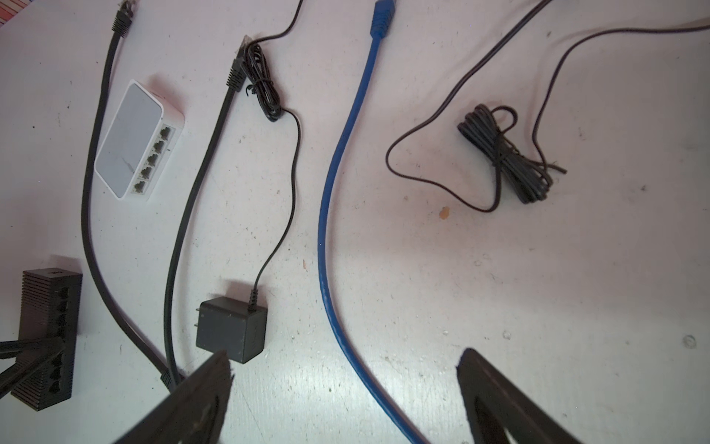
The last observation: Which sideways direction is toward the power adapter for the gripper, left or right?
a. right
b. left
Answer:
b
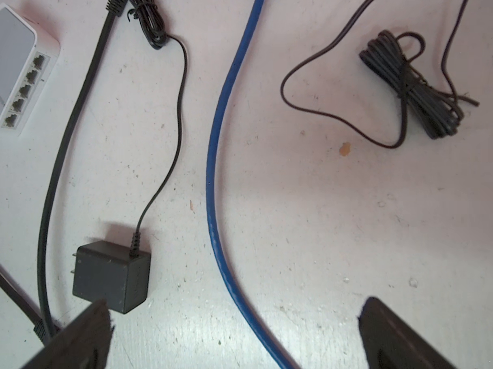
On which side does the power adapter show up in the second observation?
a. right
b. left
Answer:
b
